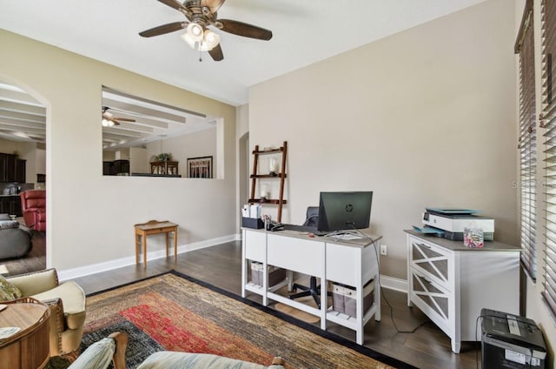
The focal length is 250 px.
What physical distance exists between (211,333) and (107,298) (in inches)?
56.0

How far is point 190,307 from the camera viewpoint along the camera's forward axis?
2.44 metres

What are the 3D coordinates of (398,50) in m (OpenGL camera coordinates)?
(1.42, 1.58, -2.91)

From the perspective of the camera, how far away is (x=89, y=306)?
96.3 inches

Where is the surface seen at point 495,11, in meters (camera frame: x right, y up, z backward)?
(2.09, 1.65, -2.36)

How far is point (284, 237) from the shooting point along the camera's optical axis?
7.61 feet

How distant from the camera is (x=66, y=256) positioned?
10.5 ft

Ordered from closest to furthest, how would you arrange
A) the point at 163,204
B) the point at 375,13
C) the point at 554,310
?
1. the point at 554,310
2. the point at 375,13
3. the point at 163,204

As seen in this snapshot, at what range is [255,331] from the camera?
205cm

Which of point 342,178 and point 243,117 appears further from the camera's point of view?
point 243,117

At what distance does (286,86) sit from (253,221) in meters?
2.44

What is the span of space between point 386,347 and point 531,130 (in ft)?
5.97

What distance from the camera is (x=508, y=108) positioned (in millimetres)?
2287

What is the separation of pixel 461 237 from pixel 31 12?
4605 mm

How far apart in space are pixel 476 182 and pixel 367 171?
109cm

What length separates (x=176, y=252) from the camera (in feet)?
13.4

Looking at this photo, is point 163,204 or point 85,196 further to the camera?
point 163,204

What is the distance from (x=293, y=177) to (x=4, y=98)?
504 cm

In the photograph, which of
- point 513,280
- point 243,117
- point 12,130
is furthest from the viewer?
point 12,130

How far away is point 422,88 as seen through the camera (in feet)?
8.96

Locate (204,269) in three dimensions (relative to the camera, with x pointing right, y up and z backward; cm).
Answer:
(-106, -123, -356)

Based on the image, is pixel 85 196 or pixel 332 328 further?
pixel 85 196

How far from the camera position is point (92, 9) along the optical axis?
2.47 metres
